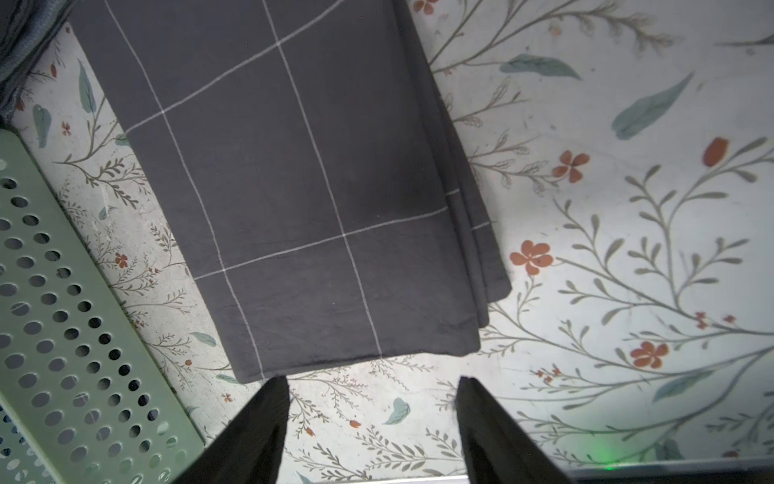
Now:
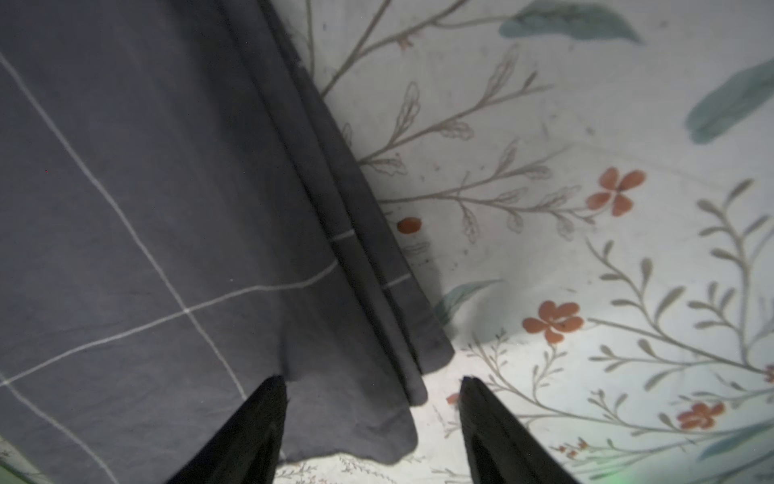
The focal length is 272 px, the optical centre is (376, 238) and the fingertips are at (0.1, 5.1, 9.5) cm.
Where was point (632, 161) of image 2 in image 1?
[580, 148]
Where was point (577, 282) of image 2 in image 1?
[548, 228]
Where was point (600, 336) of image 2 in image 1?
[566, 273]
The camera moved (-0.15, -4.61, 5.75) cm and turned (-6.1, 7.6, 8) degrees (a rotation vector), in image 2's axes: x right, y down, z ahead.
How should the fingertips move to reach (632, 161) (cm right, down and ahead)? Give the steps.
In image 1: (580, 148)
Lens distortion: small
Corrected for the turn = (580, 148) rotated by (6.1, -7.6, -8) degrees = (521, 99)
Disparity in x = 521 - 632 = -111 px
Pixels from centre = 521 - 376 = 145 px
Depth = (focal length * move right - pixels from centre * move ahead) / disparity = (272 * (-0.15) - 145 * 5.75) / (-111) = (-40.8 - 833.75) / (-111) = -874.55 / (-111) = 7.9 cm
Right of the camera ~ 7.5 cm
Down from the camera ~ -2.1 cm
From the fingertips = (right, down, depth) - fingertips = (7.5, -2.1, 7.9) - (0.1, 5.1, 9.5) = (7.4, -7.2, -1.6) cm
Between the fingers? no
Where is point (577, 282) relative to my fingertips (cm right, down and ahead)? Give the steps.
In image 1: (548, 228)
Lens distortion: small
Corrected for the turn = (548, 228) rotated by (6.1, -7.6, -8) degrees = (498, 180)
Disparity in y = 180 - 282 = -102 px
Pixels from centre = 180 - 238 = -58 px
Depth = (focal length * move down - pixels from centre * move ahead) / disparity = (272 * (-4.61) - (-58) * 5.75) / (-102) = (-1253.92 - (-333.5)) / (-102) = -920.42 / (-102) = 9.0 cm
Right of the camera = (x - centre x) * depth / focal length = (577 - 376) * 9.0 / 272 = 6.7 cm
Down from the camera = (y - centre y) * depth / focal length = (282 - 238) * 9.0 / 272 = 1.5 cm
From the fingertips = (right, down, depth) - fingertips = (6.7, 1.5, 9.0) - (0.1, 5.1, 9.5) = (6.6, -3.6, -0.5) cm
Between the fingers? no
